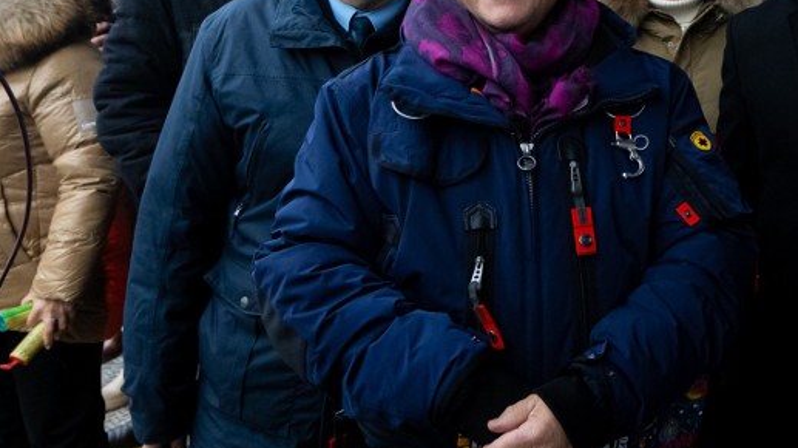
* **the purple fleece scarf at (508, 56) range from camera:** 1.27 metres
